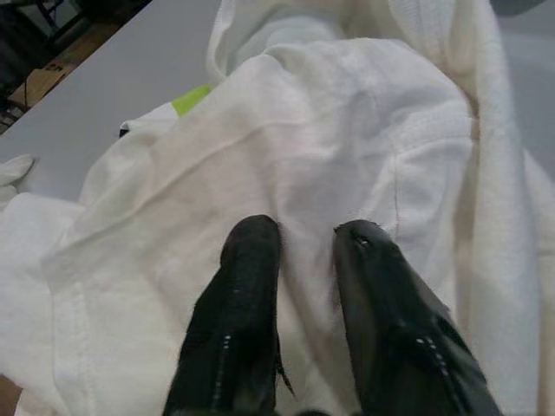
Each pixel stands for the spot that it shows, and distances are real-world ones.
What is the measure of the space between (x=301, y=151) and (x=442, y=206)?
4.9 cm

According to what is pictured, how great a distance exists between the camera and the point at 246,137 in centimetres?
11.3

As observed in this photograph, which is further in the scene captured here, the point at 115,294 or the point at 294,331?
the point at 115,294

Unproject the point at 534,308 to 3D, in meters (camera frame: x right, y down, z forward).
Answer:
(0.063, 0.024, 0.085)

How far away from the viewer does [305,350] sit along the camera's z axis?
0.095 meters

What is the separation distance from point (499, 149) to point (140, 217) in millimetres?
127

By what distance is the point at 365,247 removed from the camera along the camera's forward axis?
0.079 meters

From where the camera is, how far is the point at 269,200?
10.7 centimetres

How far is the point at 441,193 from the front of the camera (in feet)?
0.367

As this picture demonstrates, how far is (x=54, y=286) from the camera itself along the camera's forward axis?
0.151 metres

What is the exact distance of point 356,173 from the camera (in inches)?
4.34

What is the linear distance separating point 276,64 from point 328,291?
7.8cm

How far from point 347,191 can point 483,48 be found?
7.1cm

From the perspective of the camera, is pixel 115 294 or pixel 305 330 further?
pixel 115 294

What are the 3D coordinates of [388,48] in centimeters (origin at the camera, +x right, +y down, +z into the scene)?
(3.9, -5.8, 12.3)

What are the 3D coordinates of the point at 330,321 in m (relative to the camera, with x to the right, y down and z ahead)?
(0.014, 0.030, 0.095)

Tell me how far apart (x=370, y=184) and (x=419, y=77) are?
44mm

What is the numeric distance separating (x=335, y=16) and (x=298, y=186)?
0.118 meters

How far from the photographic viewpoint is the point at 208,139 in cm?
12.0

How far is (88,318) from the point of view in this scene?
5.52 inches

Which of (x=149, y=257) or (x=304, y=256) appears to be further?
(x=149, y=257)
